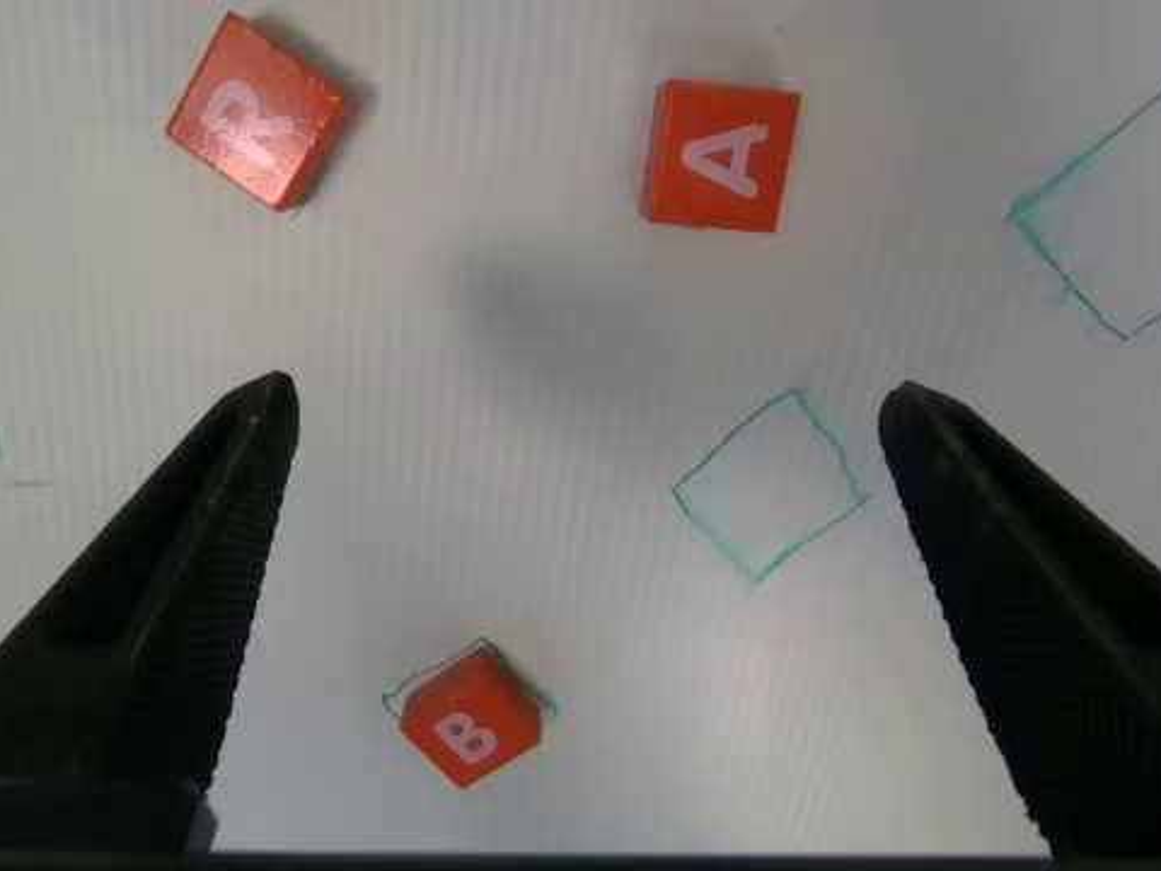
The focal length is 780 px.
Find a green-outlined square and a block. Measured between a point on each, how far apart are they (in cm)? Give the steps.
Green-outlined square: pixel (809, 439), depth: about 20.7 cm
Block: pixel (721, 136), depth: about 16.6 cm
Gap in the image plane: about 7.3 cm
Depth gap = 20.7 - 16.6 = 4.1 cm
Straight-line distance = sqrt(gap in the image plane^2 + depth gap^2) = sqrt(7.3^2 + 4.1^2) = 8.4 cm
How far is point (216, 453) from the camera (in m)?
0.101
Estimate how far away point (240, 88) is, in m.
0.163
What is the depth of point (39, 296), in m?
0.196
